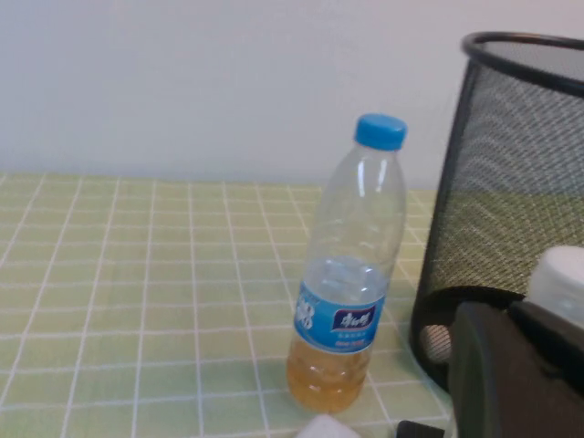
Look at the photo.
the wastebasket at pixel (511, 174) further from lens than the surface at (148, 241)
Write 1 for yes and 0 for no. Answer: 0
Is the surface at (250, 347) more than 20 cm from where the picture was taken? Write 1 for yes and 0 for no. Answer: 1
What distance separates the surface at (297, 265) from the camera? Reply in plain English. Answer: 60.4 cm, roughly.
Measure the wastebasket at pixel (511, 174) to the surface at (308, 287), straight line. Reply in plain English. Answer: 15.7 cm
